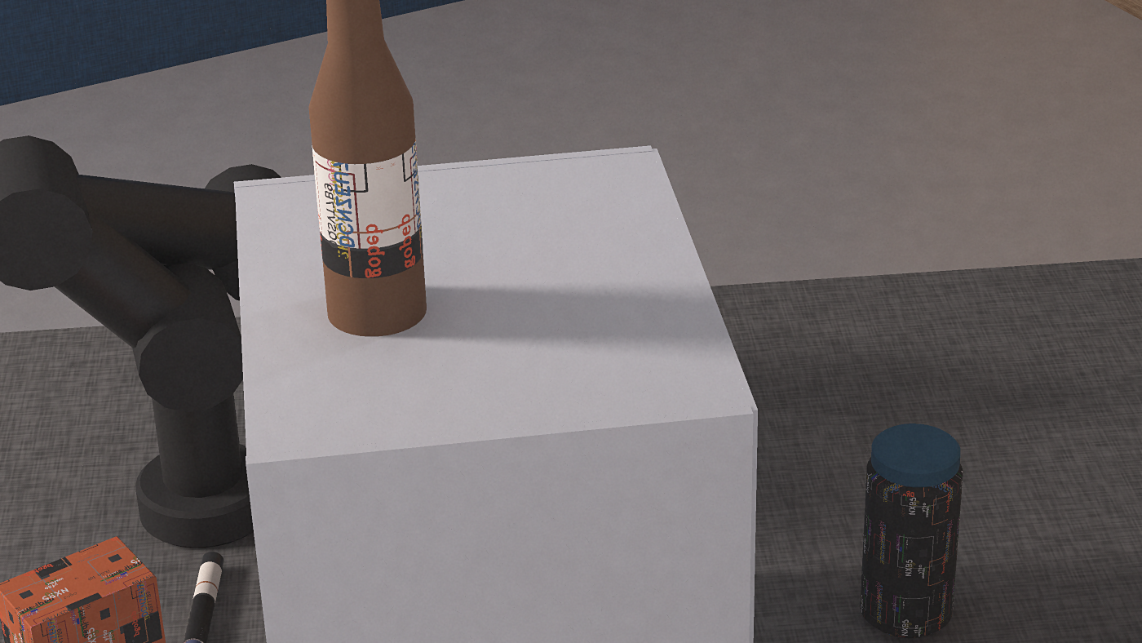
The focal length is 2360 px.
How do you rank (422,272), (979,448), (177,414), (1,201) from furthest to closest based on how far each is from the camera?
(979,448)
(177,414)
(1,201)
(422,272)

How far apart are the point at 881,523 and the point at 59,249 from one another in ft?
2.027

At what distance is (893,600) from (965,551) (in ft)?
0.436

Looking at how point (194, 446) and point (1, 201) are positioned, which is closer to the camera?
point (1, 201)

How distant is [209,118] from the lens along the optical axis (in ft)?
14.819

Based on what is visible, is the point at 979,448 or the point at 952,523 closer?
the point at 952,523

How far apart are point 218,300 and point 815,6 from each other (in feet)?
10.747

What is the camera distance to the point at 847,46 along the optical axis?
4726mm

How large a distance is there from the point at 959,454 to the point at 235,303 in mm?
2402

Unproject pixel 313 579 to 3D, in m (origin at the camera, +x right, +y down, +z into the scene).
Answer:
(-0.146, 0.146, 1.334)

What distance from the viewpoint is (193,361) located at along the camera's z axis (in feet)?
5.775

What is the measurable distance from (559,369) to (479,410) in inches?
2.43

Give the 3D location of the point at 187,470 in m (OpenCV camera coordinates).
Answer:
(-0.297, 0.115, 1.826)

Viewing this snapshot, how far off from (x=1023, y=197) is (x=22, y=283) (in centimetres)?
275.2

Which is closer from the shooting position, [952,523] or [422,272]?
[422,272]

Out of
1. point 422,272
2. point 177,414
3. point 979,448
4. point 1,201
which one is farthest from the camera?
point 979,448

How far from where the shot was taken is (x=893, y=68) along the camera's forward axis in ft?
15.197

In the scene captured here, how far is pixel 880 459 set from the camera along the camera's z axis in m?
1.659

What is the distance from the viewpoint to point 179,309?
1755 millimetres

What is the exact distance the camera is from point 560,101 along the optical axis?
4543mm

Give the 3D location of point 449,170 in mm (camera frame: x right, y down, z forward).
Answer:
(-82, -102, 1583)

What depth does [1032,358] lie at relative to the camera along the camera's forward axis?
204.7cm

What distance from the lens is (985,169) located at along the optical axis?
425.9cm
